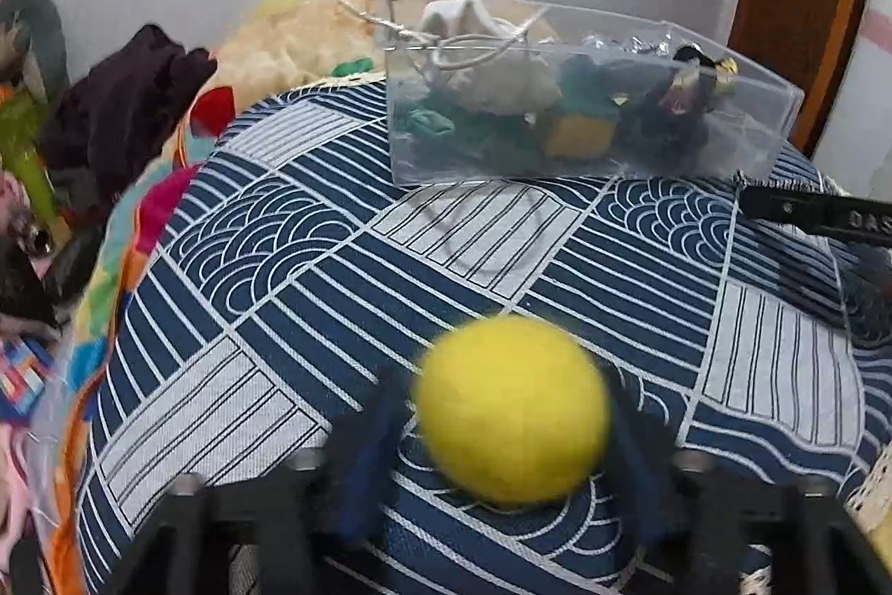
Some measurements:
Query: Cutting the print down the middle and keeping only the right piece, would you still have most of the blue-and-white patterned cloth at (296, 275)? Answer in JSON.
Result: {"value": "no"}
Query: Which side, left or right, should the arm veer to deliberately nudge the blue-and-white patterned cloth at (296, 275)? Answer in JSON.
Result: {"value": "left"}
